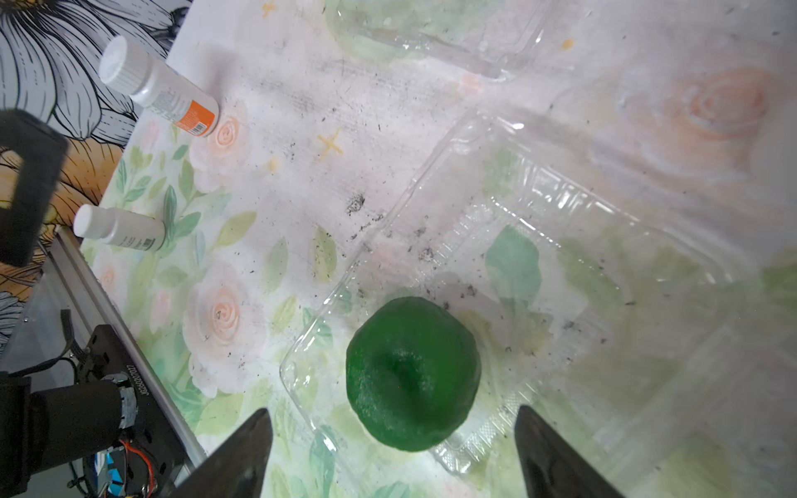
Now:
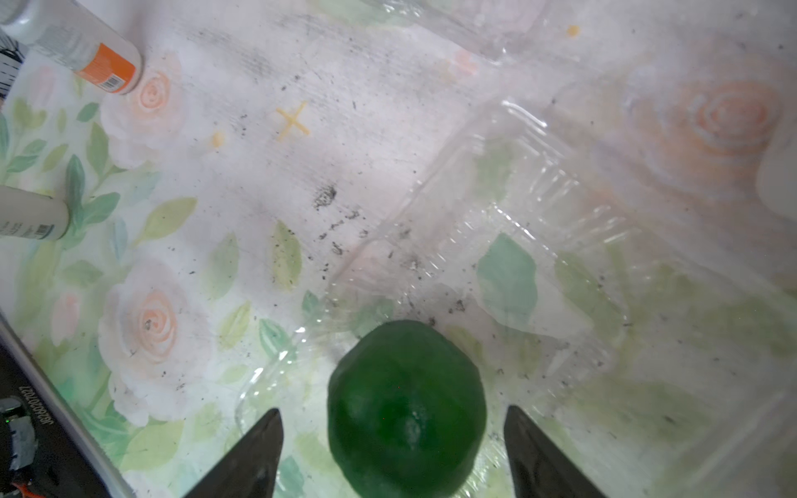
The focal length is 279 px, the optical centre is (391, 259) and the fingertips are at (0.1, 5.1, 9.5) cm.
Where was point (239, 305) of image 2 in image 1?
[287, 297]
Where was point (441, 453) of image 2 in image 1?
[440, 399]
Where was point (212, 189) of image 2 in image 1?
[268, 204]
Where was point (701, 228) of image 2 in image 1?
[700, 210]
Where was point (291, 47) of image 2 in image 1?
[329, 87]
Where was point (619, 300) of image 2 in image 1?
[621, 281]
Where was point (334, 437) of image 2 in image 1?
[352, 393]
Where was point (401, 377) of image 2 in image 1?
[404, 341]
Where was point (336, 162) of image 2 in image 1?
[364, 175]
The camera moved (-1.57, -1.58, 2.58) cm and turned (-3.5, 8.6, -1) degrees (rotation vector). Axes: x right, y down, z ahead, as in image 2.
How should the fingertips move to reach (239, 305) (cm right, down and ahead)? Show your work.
In image 1: (287, 297)
Lens distortion: small
With the camera's turn undone = (287, 297) rotated by (3.5, -8.6, 1) degrees = (236, 280)
Parallax in y = 280 − 305 = -25 px
Pixels from centre = 280 − 259 = 21 px
Depth = (focal length × move down − pixels from centre × move ahead) / parallax = (279 × (-1.58) − 21 × 2.58) / (-25) = (-440.82 − 54.18) / (-25) = -495 / (-25) = 19.8 cm
Right of the camera ≈ -10.7 cm
Down from the camera ≈ 3.1 cm
Offset = (right, down, depth) − fingertips = (-10.7, 3.1, 19.8) − (0.1, 5.1, 9.5) = (-10.8, -2.0, 10.3) cm
Between the fingers? no
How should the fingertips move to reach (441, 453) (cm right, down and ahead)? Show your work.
In image 1: (440, 399)
Lens distortion: small
With the camera's turn undone = (440, 399) rotated by (3.5, -8.6, 1) degrees = (395, 377)
Parallax in y = 377 − 453 = -76 px
Pixels from centre = 377 − 259 = 118 px
Depth = (focal length × move down − pixels from centre × move ahead) / parallax = (279 × (-1.58) − 118 × 2.58) / (-76) = (-440.82 − 304.44) / (-76) = -745.26 / (-76) = 9.8 cm
Right of the camera ≈ 1.8 cm
Down from the camera ≈ 6.4 cm
Offset = (right, down, depth) − fingertips = (1.8, 6.4, 9.8) − (0.1, 5.1, 9.5) = (1.7, 1.3, 0.3) cm
Between the fingers? maybe
